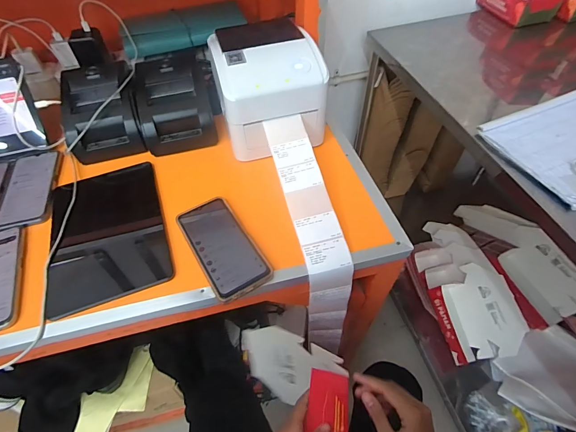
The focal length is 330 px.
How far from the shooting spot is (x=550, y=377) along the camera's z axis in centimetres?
99.1

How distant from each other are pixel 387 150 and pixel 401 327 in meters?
0.687

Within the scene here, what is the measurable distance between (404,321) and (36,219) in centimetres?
119.3

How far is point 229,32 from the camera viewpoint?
0.561 m

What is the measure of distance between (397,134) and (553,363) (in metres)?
0.848

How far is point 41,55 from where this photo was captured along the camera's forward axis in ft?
2.351

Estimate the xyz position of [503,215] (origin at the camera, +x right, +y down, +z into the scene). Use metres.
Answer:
(0.734, -0.003, 1.164)

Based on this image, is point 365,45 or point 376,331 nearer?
point 365,45

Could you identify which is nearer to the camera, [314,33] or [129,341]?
[314,33]

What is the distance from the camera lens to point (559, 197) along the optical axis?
528 mm

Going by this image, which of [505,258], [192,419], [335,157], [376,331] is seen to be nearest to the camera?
[335,157]

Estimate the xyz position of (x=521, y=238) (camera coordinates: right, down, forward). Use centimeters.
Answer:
(77.4, 7.5, 113.4)

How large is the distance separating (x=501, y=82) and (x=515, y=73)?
39 millimetres

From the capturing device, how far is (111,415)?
0.790 meters

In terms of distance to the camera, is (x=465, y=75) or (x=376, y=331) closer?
(x=465, y=75)

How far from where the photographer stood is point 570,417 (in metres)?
0.894

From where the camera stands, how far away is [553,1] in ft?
2.808

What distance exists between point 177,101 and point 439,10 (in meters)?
0.836

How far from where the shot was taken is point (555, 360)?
1042 mm

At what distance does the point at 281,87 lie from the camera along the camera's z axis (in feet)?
1.614

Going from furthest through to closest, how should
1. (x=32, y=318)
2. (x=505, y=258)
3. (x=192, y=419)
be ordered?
(x=505, y=258) → (x=192, y=419) → (x=32, y=318)

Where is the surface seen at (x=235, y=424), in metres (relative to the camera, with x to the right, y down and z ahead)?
(-0.148, 0.583, 0.923)

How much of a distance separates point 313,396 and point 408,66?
2.367 ft
